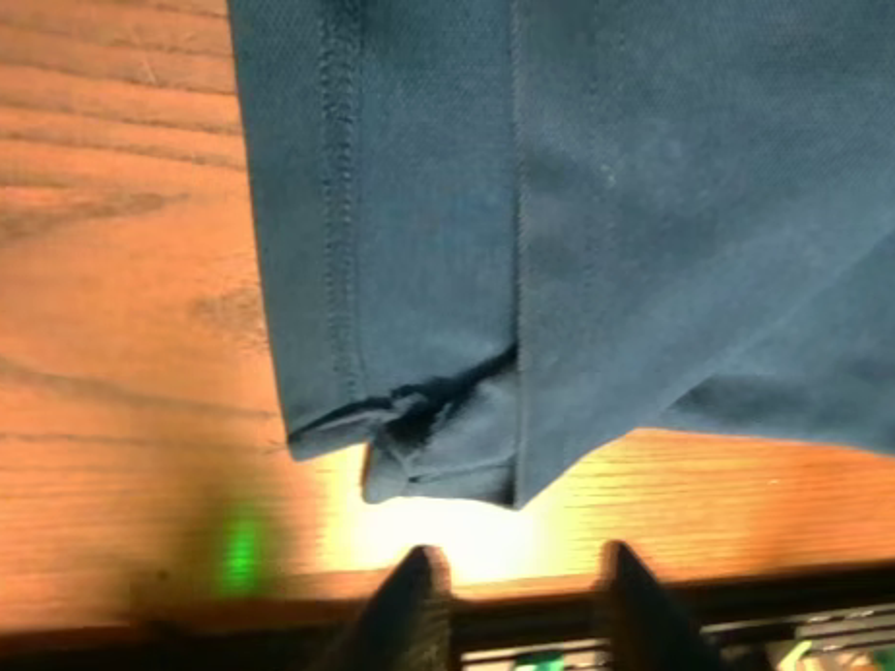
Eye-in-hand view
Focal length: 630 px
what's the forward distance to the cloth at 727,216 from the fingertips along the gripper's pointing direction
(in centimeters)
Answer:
approx. 8.5 cm
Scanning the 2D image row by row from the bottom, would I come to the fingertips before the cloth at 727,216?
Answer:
yes
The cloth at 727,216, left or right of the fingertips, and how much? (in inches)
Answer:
2.2 in to the right
